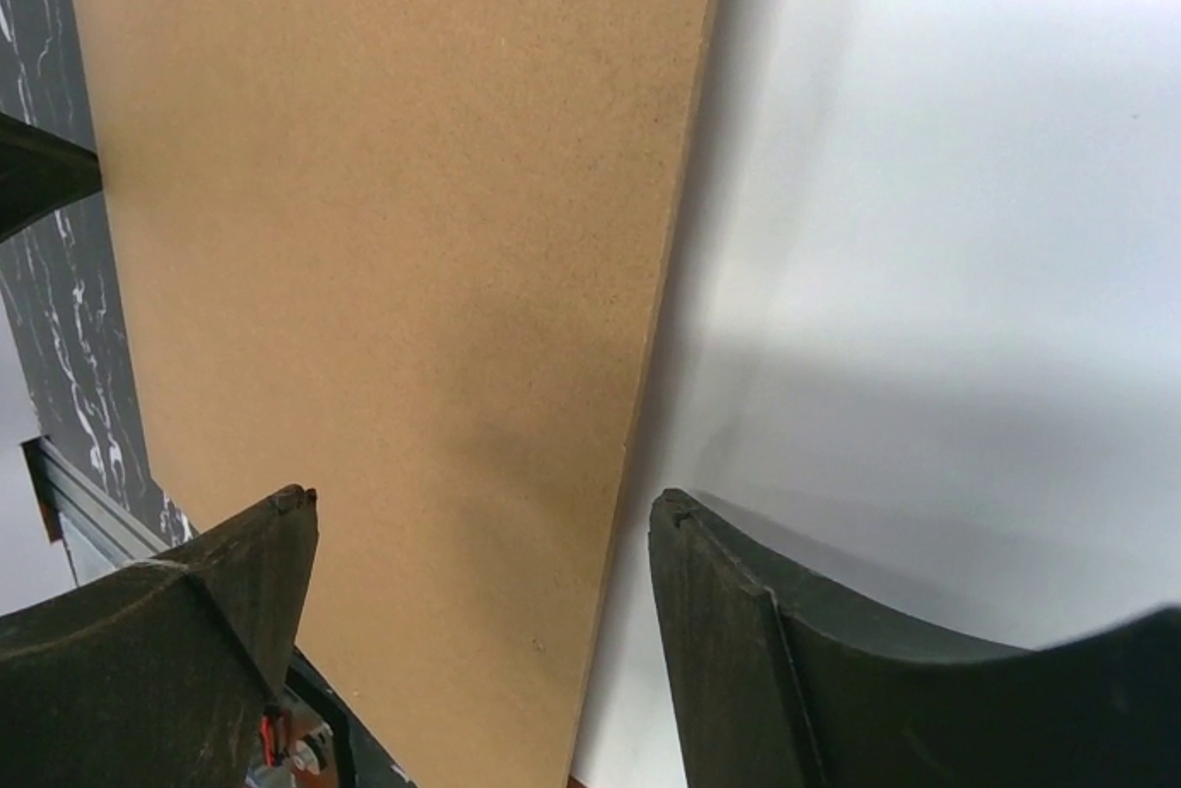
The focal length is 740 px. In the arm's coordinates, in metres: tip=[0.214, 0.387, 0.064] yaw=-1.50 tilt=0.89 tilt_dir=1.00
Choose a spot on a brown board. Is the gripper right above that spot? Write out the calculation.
Brown board: pixel (390, 164)
Going straight down, the gripper lands at: (571, 458)
Error right in the picture ≈ -0.058 m
Error up in the picture ≈ 0.061 m
Picture right, in the arm's axes = (cos(yaw), sin(yaw)) = (cos(-1.50), sin(-1.50)) = (0.071, -0.997)
Picture up, in the arm's axes = (-sin(yaw), cos(yaw)) = (0.997, 0.071)
Move = error right * picture right + error up * picture up = -0.058 * (0.071, -0.997) + 0.061 * (0.997, 0.071) = (0.057, 0.062) m
Goal = tip + move = (0.214, 0.387) + (0.057, 0.062) = (0.271, 0.449) m
Distance to move = sqrt(0.057^2 + 0.062^2) = 0.084 m
Lined up (within 0.02 m)? 0.084 >= 0.02, so no
